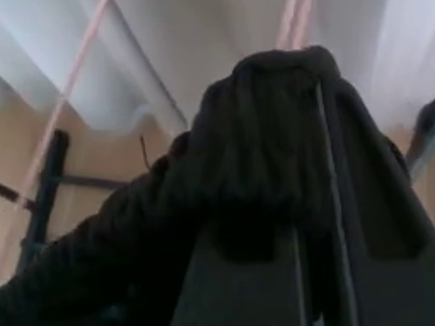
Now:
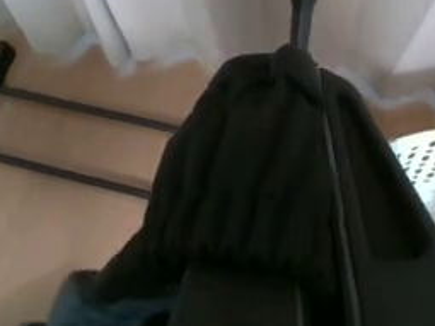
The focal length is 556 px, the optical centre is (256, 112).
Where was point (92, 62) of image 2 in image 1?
[148, 134]
